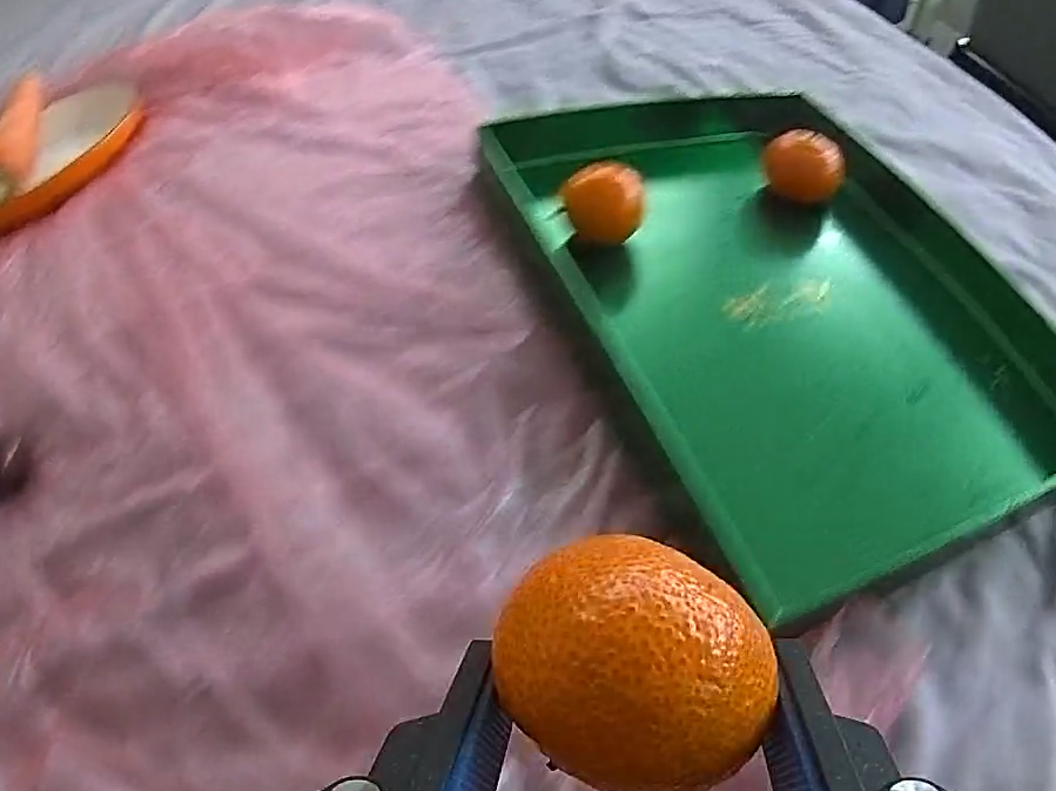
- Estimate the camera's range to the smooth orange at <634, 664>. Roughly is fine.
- 9 cm
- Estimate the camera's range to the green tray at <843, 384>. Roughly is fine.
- 31 cm
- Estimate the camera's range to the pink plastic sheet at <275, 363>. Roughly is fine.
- 27 cm
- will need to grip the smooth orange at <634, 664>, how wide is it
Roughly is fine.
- 4 cm
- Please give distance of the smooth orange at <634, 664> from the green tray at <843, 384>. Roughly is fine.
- 24 cm
